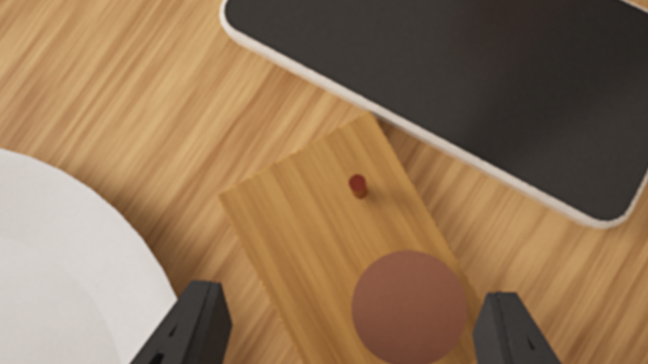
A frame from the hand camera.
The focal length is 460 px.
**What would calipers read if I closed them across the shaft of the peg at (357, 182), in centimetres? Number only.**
0.5

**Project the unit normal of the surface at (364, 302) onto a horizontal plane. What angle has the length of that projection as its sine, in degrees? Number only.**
0

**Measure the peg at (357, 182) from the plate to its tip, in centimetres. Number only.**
1.8

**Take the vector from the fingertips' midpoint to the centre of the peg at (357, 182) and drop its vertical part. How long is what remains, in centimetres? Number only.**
3.3

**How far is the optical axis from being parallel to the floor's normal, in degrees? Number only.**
12

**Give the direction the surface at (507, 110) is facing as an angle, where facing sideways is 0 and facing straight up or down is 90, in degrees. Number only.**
90

